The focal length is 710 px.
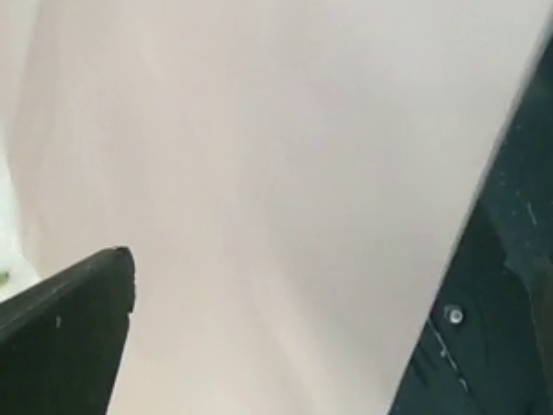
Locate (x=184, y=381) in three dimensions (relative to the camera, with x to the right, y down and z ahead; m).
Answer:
(-0.049, 0.095, 0.404)

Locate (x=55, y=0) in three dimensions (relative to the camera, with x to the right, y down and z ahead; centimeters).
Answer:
(-12.4, -11.7, 41.4)

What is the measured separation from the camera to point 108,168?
410 millimetres

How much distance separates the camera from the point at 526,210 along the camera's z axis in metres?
0.423

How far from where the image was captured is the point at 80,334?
128 millimetres

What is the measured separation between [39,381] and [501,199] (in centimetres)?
35.5

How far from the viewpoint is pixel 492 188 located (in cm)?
42.2

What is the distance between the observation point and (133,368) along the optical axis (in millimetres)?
404

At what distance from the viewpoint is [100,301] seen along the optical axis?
0.138 meters

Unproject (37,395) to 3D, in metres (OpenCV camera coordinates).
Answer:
(-0.036, 0.028, 0.112)

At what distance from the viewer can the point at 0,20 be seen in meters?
0.412

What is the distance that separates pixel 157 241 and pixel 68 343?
287 mm

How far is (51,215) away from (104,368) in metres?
0.282

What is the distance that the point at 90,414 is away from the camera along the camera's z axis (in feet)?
0.443

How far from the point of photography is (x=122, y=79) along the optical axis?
41.2 centimetres

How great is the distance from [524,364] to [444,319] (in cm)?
5.7
